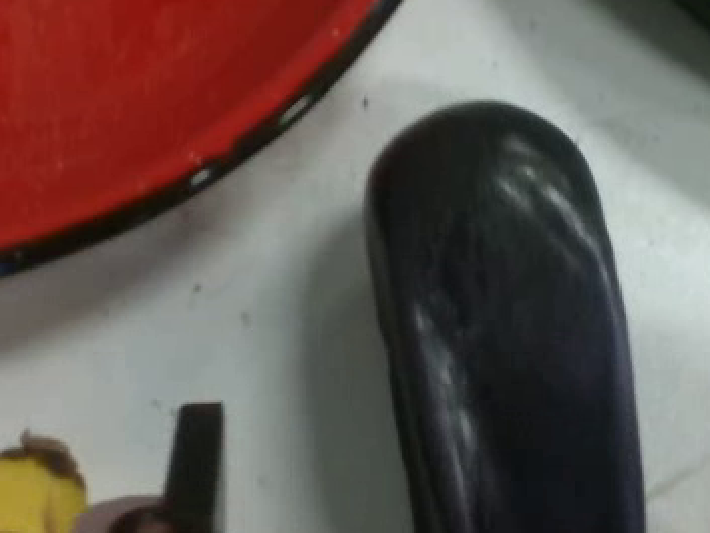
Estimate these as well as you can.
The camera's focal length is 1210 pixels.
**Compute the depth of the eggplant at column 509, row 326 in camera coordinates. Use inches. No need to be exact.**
8 in

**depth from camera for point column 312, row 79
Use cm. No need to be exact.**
20 cm

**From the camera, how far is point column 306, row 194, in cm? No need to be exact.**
24 cm

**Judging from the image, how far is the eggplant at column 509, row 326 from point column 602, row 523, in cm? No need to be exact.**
3 cm

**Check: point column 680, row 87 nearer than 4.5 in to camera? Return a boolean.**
False

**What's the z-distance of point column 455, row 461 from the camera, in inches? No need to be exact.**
7 in

